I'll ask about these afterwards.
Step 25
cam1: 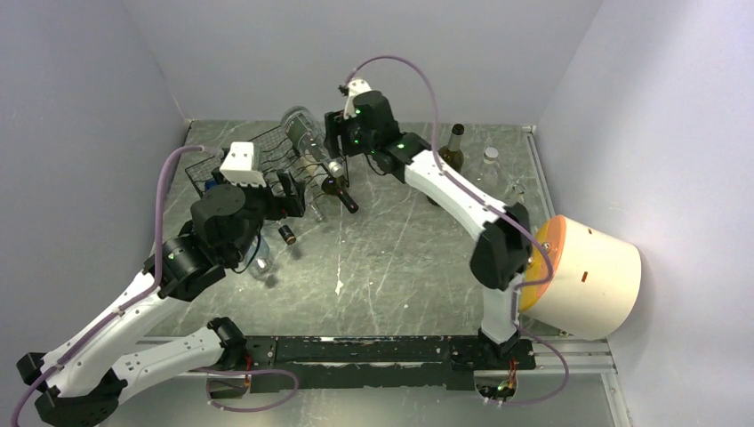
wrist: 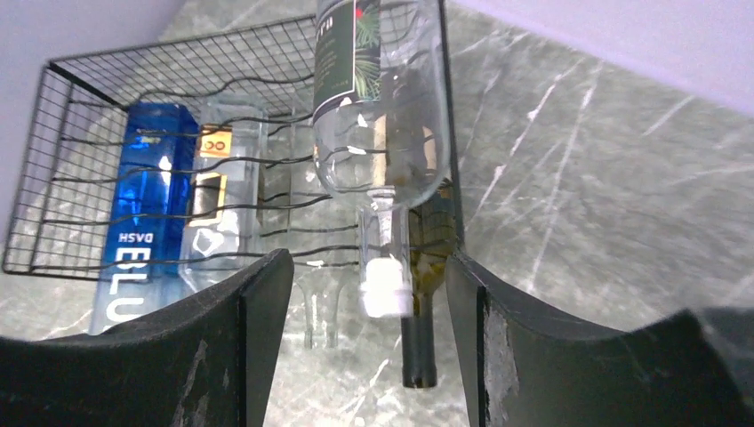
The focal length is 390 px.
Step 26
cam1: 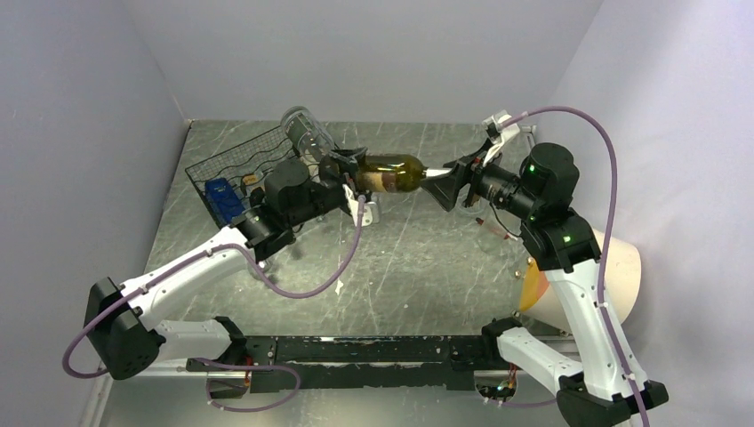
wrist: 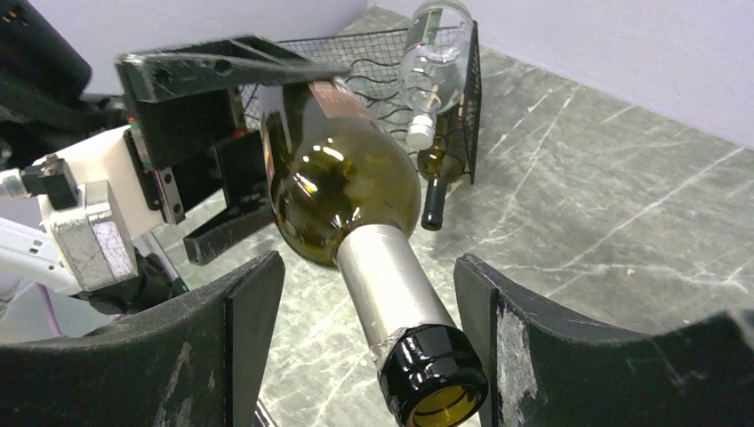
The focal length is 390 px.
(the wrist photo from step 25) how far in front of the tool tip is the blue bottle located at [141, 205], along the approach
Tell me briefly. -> 172 millimetres forward.
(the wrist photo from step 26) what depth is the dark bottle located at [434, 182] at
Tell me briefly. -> 552 millimetres.
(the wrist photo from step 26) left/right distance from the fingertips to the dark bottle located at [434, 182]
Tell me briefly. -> 76 millimetres to the right, roughly.
